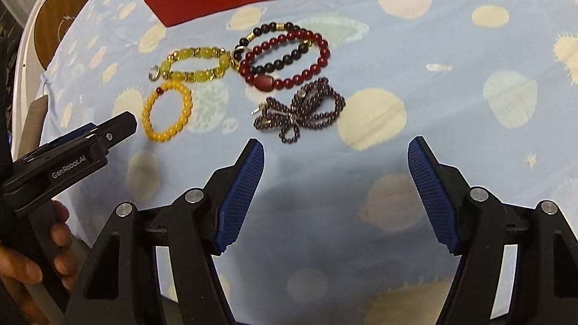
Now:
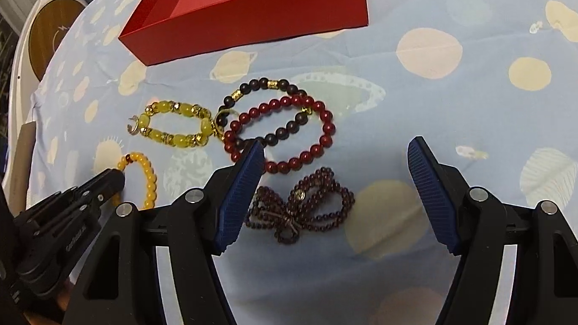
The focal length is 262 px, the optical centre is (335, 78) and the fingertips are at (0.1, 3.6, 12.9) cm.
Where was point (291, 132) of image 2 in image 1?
[295, 58]
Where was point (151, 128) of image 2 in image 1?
[172, 71]
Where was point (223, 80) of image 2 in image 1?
[238, 29]
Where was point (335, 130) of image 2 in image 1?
[330, 55]
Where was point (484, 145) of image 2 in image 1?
[449, 63]
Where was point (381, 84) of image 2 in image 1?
[366, 22]
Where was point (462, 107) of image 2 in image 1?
[431, 37]
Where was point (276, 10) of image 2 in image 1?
out of view
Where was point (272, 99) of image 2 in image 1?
[280, 35]
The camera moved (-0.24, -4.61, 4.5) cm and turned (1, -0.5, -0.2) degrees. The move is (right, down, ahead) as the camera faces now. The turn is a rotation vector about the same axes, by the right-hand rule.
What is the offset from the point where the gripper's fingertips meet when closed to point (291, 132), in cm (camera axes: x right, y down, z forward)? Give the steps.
Match in image 1: (295, 58)
Lens distortion: small
Without the rotation = (295, 58) rotated by (-1, 0.5, 0.2) degrees = (297, 62)
Shift in y = 62 - 132 = -70 px
Pixels from centre = 62 - 78 = -16 px
Depth = (focal length * move down - pixels from centre * move ahead) / shift = (262 * (-4.61) - (-16) * 4.5) / (-70) = (-1207.82 - (-72)) / (-70) = -1135.82 / (-70) = 16.2 cm
Right of the camera: about -2.8 cm
Down from the camera: about 3.5 cm
From the fingertips = (right, down, depth) - fingertips = (-2.8, 3.5, 16.2) - (0.1, 3.6, 12.9) = (-2.9, -0.1, 3.3) cm
Would closing now pinch that exact spot? no
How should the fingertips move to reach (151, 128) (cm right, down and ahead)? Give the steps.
Match in image 1: (172, 71)
Lens distortion: too large to triangulate
Depth by eye: about 18.6 cm
Right of the camera: about -16.3 cm
Down from the camera: about 4.4 cm
From the fingertips = (right, down, depth) - fingertips = (-16.3, 4.4, 18.6) - (0.1, 3.6, 12.9) = (-16.4, 0.8, 5.7) cm
Would closing now pinch that exact spot? no
